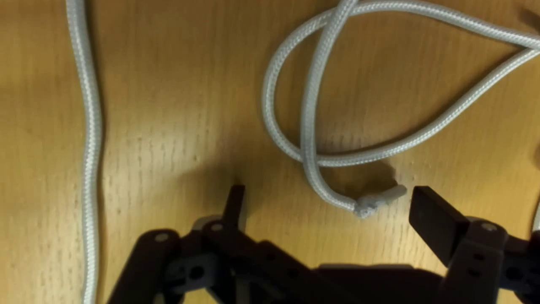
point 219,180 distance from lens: 15.8 cm
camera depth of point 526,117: 17.5 cm
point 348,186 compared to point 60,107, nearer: point 60,107
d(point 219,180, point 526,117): 17.4 cm
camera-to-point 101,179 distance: 15.0 cm
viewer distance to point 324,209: 17.0 cm
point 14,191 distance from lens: 14.6 cm
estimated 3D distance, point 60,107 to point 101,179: 3.7 cm
